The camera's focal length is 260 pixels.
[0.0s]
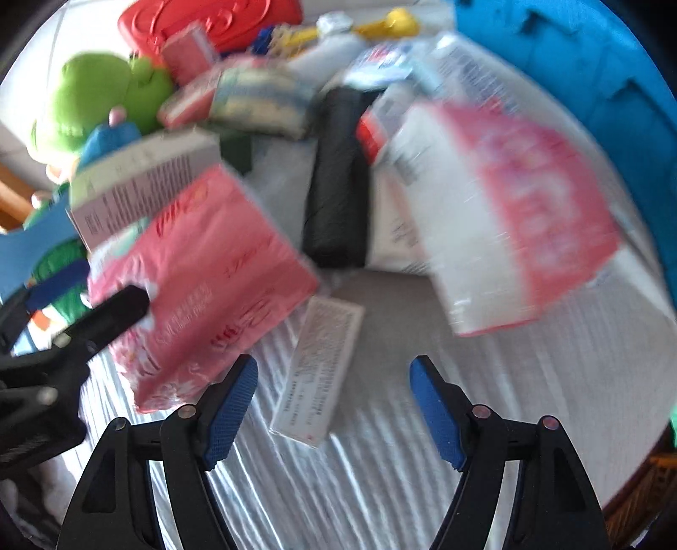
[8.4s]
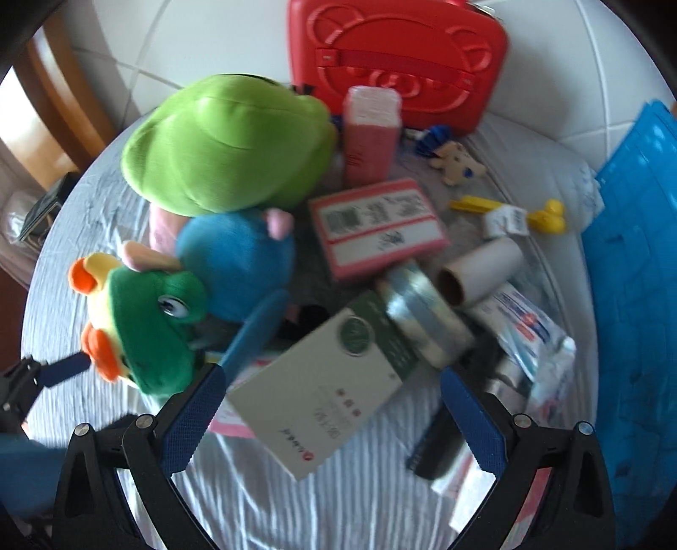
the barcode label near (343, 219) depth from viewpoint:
22cm
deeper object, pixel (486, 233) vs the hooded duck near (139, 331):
pixel (486, 233)
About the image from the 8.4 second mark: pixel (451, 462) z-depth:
17cm
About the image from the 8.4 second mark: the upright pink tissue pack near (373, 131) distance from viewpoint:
20cm
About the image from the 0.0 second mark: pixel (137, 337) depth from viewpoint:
9cm
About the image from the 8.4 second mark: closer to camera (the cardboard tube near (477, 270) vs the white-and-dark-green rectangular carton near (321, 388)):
the white-and-dark-green rectangular carton
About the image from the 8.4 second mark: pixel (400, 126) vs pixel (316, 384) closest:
pixel (316, 384)
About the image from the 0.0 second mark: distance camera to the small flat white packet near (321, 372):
13cm
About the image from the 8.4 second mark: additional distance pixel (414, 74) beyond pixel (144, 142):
12cm
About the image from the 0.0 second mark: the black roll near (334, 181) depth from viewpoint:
13cm
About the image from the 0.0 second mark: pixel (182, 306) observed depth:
10cm
